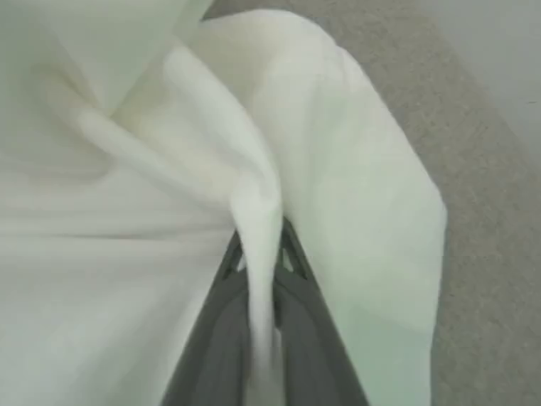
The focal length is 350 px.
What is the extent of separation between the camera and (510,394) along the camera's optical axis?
164 millimetres

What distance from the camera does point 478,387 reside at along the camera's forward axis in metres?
0.16

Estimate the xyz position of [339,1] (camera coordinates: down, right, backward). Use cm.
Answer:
(-10.5, 3.6, -17.7)

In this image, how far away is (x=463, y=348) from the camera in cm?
15.9

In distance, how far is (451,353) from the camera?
6.07 inches

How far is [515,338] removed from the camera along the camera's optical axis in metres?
0.17

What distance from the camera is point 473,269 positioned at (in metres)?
0.17

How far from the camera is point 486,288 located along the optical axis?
171 mm

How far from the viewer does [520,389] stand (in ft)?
0.55

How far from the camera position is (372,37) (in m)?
0.18
